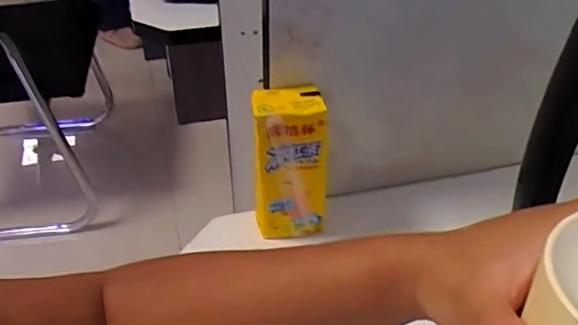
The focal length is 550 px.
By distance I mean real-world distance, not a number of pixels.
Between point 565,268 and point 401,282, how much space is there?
0.094 metres

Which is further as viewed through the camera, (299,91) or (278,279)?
(299,91)

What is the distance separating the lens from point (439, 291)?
23.7cm

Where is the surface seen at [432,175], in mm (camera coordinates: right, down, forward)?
(141, 13, 537)

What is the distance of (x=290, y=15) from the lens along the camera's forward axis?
0.395 m

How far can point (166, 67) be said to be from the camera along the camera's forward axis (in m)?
2.281

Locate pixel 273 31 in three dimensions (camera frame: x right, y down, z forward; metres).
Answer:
(-0.011, -0.097, 0.406)

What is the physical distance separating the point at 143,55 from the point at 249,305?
224.8cm

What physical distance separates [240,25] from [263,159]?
42.5 cm

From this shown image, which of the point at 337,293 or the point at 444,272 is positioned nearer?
the point at 444,272

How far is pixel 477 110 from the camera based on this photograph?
510 mm

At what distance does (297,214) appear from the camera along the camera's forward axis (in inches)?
18.49

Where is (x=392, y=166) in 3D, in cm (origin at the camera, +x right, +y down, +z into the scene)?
(10.0, 0.4, 52.9)

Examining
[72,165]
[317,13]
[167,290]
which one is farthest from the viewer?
[72,165]

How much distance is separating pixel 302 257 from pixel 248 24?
55.3cm

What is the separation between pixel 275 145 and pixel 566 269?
263mm

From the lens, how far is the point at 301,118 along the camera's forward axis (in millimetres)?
407

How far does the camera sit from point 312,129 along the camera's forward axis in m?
0.417

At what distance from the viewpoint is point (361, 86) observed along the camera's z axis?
47.7 centimetres

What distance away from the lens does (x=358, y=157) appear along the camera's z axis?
0.519 metres

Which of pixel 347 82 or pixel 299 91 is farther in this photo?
pixel 347 82

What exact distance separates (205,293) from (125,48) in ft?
7.581

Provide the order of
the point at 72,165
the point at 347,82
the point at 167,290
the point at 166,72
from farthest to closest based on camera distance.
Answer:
the point at 166,72 → the point at 72,165 → the point at 347,82 → the point at 167,290
